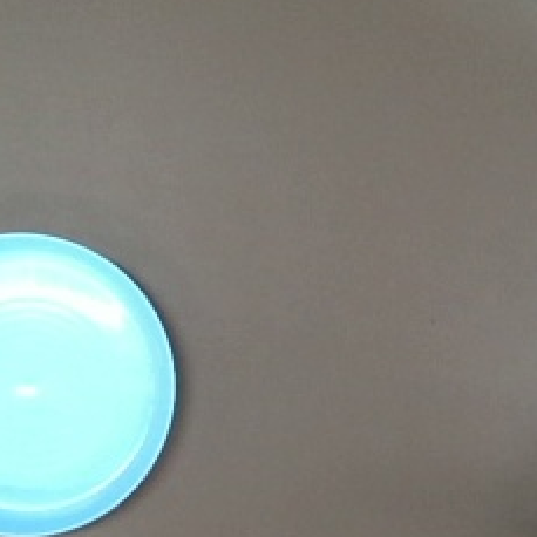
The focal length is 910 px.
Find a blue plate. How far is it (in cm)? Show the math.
Pixel: (19, 378)
Opposite edges: (21, 235), (21, 535)
Apparent size = 535 - 235 = 300 px
True size: about 18.4 cm
Depth = focal length * true size / apparent size = 910 * 18.4 / 300 = 55.8 cm
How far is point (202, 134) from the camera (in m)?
0.571
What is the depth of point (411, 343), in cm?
58.5
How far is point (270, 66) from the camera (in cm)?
57.2
